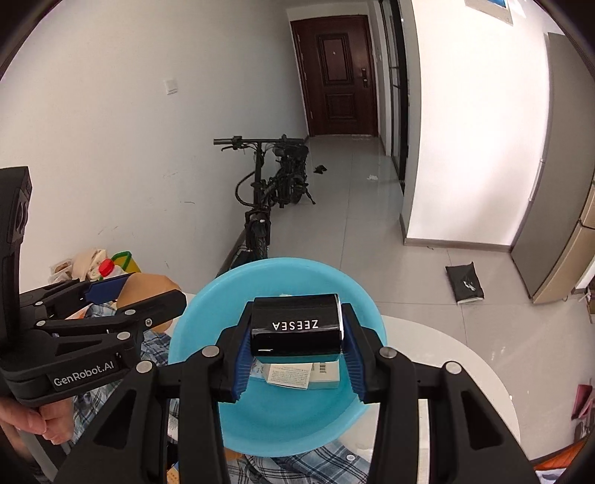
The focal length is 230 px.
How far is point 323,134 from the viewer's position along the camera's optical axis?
361.7cm

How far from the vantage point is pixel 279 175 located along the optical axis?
1569 mm

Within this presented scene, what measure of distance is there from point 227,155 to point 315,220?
877 mm

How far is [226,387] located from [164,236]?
3.772ft

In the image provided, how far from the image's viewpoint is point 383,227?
1680 millimetres

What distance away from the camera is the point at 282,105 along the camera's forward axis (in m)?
2.414

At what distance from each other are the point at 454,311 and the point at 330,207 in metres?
1.329

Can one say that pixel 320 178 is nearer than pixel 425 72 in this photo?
No

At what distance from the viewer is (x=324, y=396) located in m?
0.303

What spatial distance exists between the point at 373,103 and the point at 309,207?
2461 millimetres

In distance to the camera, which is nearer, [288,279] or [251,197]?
[288,279]

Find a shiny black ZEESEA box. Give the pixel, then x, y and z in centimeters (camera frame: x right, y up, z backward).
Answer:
(296, 328), at (0.0, -3.4, -9.4)

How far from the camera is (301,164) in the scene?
5.935ft

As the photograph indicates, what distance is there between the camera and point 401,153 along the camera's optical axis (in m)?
2.018

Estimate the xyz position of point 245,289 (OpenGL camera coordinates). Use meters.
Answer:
(-0.088, -0.067, -0.383)

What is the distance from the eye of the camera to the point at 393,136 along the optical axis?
2.527 metres

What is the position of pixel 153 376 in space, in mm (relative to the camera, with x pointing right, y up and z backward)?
(-50, -44, -59)

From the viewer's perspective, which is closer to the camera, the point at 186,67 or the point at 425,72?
the point at 425,72
